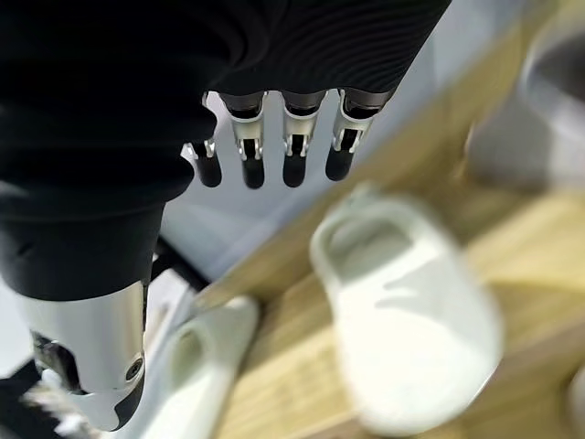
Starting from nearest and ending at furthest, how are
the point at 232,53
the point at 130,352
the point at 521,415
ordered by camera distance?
the point at 232,53 → the point at 130,352 → the point at 521,415

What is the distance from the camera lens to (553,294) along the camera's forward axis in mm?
135

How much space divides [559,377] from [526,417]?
2.9cm

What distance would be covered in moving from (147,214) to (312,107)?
9.6 centimetres

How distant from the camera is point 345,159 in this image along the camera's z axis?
0.157 m

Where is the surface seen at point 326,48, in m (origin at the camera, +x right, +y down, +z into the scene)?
(0.011, -0.042, 0.066)

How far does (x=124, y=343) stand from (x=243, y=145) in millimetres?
115

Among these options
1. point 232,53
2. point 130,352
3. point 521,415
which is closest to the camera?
point 232,53

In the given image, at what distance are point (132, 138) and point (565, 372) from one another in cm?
20.0

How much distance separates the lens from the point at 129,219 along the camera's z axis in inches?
2.38

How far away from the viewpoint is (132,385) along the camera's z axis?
85 millimetres

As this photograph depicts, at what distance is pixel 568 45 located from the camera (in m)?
0.152

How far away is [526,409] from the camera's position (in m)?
0.150

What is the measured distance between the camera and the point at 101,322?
0.069 metres

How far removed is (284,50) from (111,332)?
0.259 feet

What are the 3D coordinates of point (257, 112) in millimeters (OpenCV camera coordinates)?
(-10, -57, 135)

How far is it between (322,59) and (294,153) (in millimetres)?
94

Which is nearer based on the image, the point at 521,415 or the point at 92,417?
the point at 92,417

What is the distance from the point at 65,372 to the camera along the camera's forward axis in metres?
0.072

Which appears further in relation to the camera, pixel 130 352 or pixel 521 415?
pixel 521 415

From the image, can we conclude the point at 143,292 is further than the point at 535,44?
No

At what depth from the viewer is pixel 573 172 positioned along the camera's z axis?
6.36 inches

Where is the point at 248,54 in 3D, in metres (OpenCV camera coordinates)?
(-0.006, -0.036, 0.058)
